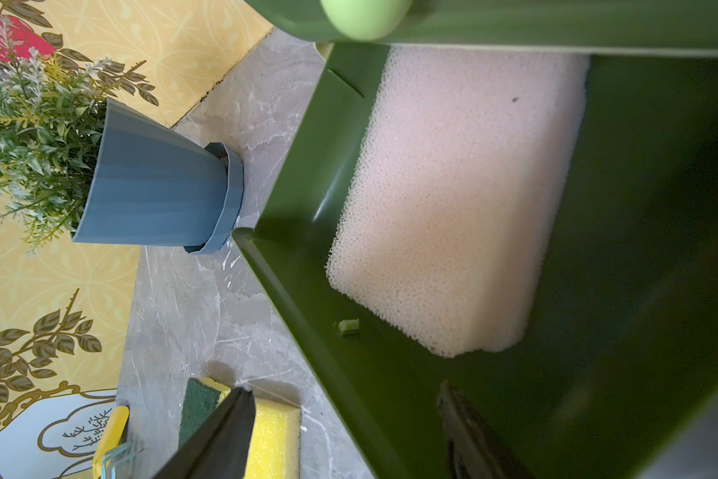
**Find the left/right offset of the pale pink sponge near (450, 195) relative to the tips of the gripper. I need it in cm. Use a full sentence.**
Laterally, the pale pink sponge near (450, 195) lies away from the gripper tips by 4.0 cm right.

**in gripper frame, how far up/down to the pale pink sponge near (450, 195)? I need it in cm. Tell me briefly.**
You'd move 5.5 cm up.

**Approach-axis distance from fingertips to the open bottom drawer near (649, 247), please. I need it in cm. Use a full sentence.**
Along where the gripper points, the separation between its tips and the open bottom drawer near (649, 247) is 3.4 cm.

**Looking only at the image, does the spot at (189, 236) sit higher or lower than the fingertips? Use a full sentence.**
The spot at (189, 236) is higher in the image.

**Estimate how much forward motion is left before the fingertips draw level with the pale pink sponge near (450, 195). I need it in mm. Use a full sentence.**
The pale pink sponge near (450, 195) lies ahead of the gripper tips, along the gripper axis, by 37 mm.

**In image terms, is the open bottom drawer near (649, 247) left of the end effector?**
no

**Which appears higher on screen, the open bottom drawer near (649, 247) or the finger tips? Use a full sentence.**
In the camera image, the open bottom drawer near (649, 247) appears higher than the finger tips.

